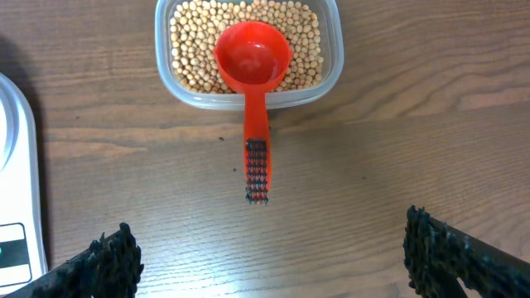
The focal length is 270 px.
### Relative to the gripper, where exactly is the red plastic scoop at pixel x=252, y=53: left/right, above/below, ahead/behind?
Left by 10 mm, then up by 48 mm, then forward by 181 mm.

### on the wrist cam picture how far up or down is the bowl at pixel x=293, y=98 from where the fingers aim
Up by 15 mm.

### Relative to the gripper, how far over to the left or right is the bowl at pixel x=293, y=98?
Right by 25 mm.

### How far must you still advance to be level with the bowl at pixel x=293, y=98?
152 mm.

